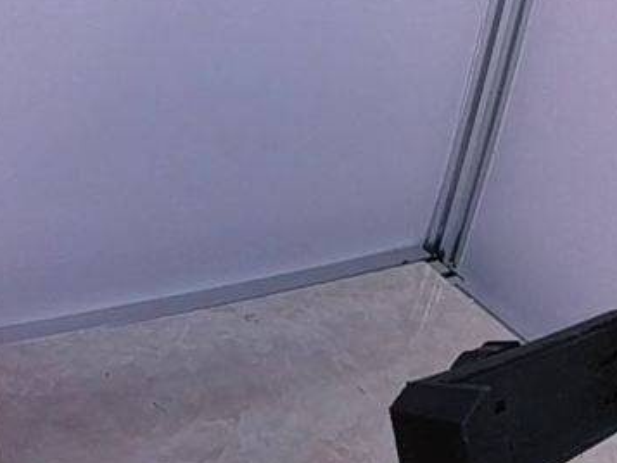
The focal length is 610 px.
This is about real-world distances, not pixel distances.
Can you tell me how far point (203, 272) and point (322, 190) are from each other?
0.410ft

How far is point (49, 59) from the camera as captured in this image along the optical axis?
1.168 ft

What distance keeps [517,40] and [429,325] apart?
0.917ft

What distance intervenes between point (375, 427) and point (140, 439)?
152mm

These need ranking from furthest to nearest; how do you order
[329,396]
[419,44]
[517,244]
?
[517,244] > [419,44] > [329,396]

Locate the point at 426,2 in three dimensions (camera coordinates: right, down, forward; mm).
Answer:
(99, -195, 489)

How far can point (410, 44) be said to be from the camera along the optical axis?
1.650ft

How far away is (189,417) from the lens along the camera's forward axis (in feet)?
1.22

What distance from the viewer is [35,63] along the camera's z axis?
35.2cm

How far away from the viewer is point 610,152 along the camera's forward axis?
477 millimetres

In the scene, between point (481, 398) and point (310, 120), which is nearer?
point (481, 398)

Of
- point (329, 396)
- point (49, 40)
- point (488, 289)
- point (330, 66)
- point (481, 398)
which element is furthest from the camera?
point (488, 289)

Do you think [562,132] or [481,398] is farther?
[562,132]

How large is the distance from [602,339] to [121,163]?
365 millimetres

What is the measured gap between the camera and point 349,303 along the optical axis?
51.0 cm

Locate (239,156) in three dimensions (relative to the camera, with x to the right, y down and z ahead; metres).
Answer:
(-0.054, -0.058, 0.471)

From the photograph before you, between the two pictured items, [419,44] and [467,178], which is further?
[467,178]

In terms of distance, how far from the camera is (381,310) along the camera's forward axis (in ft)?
1.67

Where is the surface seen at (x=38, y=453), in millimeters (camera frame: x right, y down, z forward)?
(-160, 131, 322)

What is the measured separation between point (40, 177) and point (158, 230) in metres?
0.11

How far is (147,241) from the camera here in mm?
463

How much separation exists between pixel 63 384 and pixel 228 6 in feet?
0.92

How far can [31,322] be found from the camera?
0.44 metres
